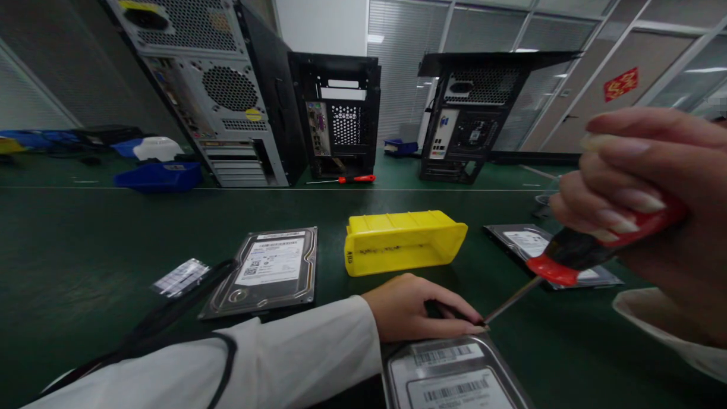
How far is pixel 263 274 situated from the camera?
0.742 ft

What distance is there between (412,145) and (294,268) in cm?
81.8

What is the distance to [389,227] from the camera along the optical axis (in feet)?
0.731

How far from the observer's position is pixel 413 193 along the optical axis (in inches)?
21.20

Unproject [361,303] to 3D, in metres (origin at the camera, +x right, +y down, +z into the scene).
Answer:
(-0.002, 0.117, 0.169)

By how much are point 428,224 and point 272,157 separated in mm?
412

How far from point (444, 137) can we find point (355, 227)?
437 mm

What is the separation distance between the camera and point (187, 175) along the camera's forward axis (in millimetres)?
479

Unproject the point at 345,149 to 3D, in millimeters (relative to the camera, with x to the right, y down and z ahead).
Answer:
(-48, -200, 505)

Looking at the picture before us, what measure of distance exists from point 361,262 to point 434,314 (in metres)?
0.112

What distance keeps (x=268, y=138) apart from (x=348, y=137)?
0.183 meters

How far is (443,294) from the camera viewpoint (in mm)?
169

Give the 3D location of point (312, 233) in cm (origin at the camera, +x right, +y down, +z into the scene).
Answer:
(-7.7, 5.9, 29.2)

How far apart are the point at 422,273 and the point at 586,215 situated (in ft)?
0.656

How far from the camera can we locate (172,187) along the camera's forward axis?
492 millimetres

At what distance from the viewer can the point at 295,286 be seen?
21.1 cm

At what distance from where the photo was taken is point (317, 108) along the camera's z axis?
16.79 inches

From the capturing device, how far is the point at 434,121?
1.493 feet
